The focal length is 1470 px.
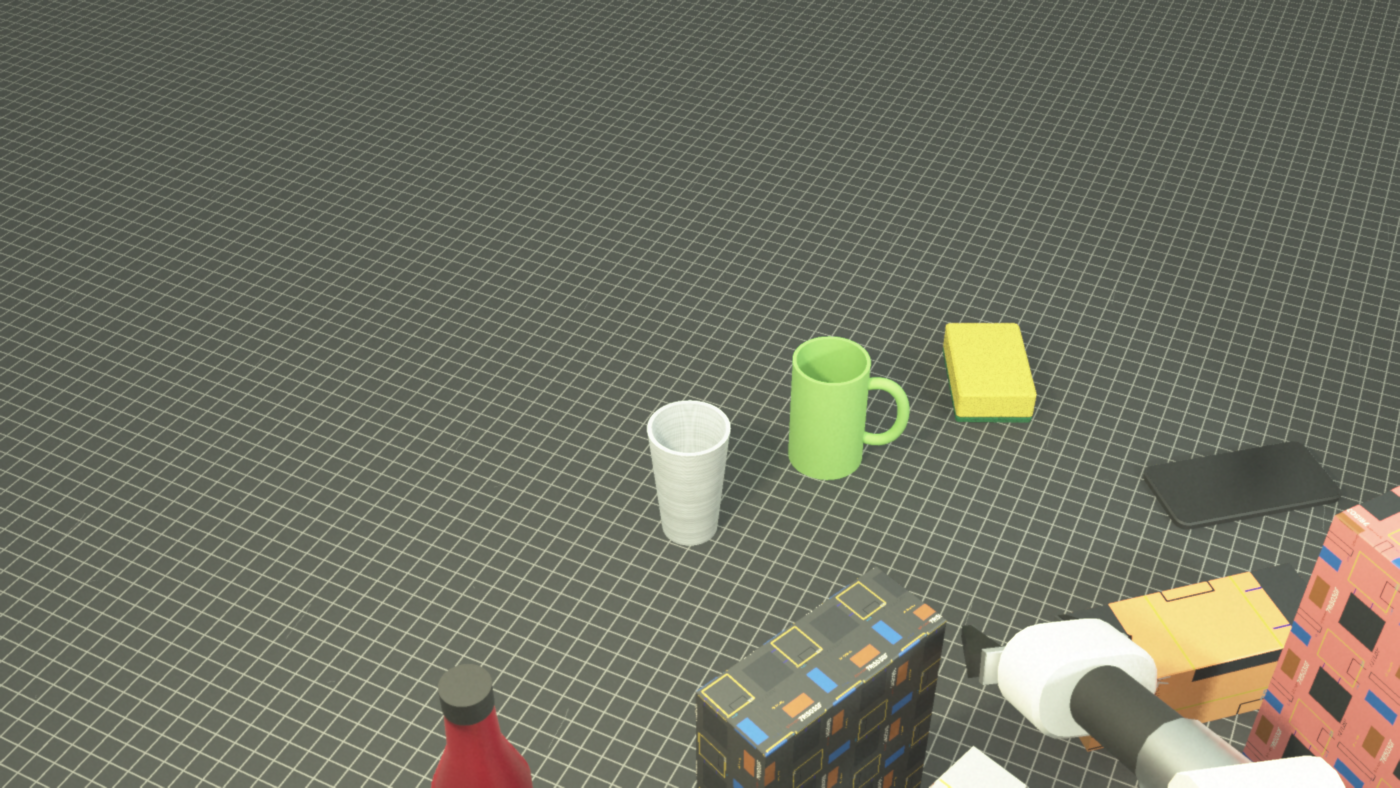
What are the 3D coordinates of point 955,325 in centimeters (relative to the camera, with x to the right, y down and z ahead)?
(24.2, -6.5, 139.2)

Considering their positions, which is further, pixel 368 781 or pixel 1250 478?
pixel 1250 478

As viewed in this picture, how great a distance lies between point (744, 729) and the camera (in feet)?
2.724

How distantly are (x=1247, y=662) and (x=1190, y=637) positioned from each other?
4.2 centimetres

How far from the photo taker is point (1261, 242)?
1555 millimetres

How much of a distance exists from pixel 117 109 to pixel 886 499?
1.099 metres

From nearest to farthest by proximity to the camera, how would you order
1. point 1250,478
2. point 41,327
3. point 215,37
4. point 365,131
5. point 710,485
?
point 710,485
point 1250,478
point 41,327
point 365,131
point 215,37

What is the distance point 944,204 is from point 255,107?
83.7 cm

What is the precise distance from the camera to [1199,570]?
1197mm

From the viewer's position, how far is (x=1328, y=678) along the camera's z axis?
2.924ft

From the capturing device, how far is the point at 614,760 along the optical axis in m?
1.058

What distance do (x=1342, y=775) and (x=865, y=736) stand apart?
29.7 centimetres

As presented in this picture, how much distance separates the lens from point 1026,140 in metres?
1.716

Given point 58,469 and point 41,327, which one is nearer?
point 58,469

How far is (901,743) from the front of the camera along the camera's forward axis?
3.090ft

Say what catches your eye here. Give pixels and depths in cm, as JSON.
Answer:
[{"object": "mug", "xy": [835, 408], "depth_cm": 122.7}, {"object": "cup", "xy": [689, 473], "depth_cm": 115.6}]

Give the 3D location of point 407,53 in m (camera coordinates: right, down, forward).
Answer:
(-0.376, -0.437, 1.887)

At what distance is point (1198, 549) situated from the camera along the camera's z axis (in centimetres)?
121.5
